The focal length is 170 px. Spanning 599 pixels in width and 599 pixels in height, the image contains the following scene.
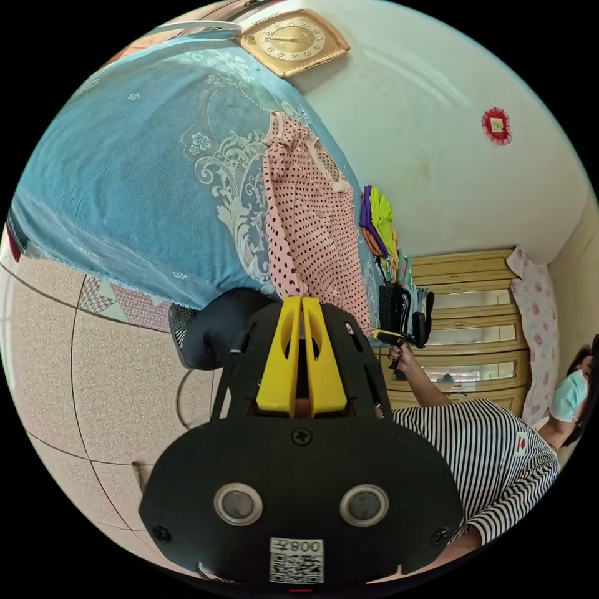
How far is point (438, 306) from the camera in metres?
1.659

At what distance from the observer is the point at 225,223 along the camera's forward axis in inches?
9.78

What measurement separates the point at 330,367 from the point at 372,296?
1.031 m

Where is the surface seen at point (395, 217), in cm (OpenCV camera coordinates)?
(84.2, -80.4, 134.7)

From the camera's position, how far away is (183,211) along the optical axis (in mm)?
190

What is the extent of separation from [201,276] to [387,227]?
116.0 centimetres

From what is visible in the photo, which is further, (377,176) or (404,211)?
(404,211)

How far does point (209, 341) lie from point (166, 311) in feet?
1.689

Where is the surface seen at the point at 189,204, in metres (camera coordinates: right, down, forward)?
(-0.163, -0.146, 0.196)

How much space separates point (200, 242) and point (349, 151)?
3.790ft

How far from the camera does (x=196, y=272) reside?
0.243 meters

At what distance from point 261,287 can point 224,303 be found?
78 mm

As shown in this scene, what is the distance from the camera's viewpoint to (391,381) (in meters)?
1.740

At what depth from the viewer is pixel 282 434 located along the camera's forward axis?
0.156 ft

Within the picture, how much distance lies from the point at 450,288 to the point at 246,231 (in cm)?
222.3

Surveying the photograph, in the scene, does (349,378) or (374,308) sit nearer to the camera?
(349,378)

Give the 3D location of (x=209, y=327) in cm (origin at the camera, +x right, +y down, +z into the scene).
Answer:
(-16.6, 3.8, 28.5)

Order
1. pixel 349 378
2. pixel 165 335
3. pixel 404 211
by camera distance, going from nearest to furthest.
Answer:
pixel 349 378, pixel 165 335, pixel 404 211

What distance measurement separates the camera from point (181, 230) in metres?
0.194

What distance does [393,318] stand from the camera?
116.3 cm

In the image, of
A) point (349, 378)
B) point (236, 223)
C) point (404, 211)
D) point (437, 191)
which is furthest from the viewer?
point (404, 211)

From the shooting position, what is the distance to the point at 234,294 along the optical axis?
298mm

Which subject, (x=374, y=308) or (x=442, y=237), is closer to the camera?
(x=374, y=308)
